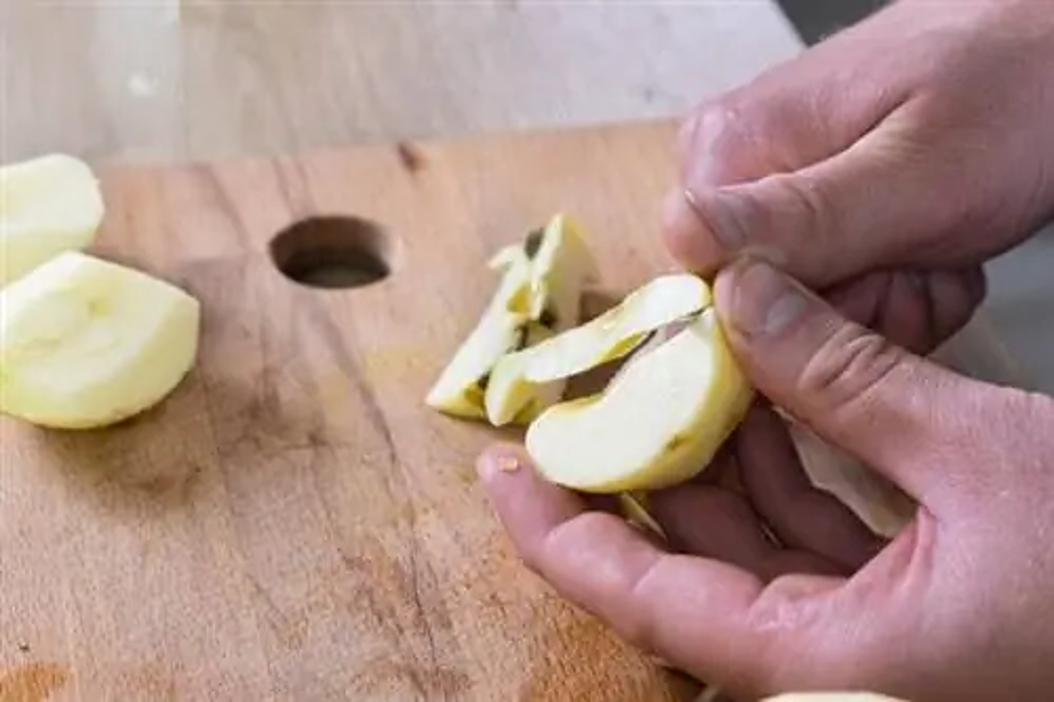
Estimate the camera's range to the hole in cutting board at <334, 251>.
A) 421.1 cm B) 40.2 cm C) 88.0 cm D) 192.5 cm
C
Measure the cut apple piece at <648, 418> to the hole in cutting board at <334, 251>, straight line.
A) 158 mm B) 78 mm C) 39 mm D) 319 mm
A
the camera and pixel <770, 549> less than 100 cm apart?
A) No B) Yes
B
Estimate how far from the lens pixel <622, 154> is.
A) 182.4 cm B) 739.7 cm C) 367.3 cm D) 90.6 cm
D
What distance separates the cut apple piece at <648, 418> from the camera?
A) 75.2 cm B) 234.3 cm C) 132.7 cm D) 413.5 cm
A
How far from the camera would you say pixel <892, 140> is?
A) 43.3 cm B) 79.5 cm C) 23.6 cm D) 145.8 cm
B
